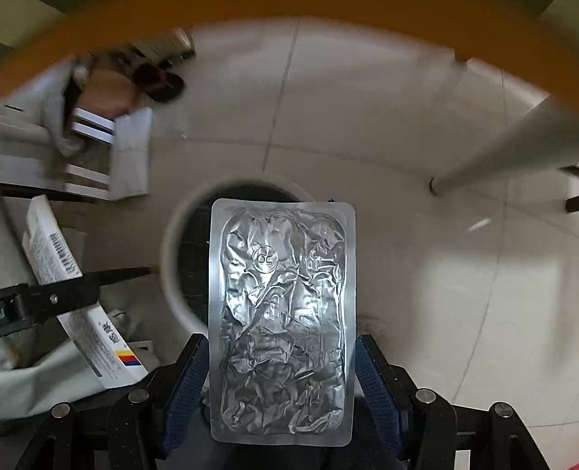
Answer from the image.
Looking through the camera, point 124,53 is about 65.2cm away.
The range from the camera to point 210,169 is 66.5cm.
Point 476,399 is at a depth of 52.8cm.
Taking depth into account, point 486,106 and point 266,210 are 75.5cm apart.
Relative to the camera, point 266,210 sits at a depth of 12.3cm.
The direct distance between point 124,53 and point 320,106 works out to 64.9cm.
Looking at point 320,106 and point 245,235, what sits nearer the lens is point 245,235.
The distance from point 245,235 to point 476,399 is 77.5cm.
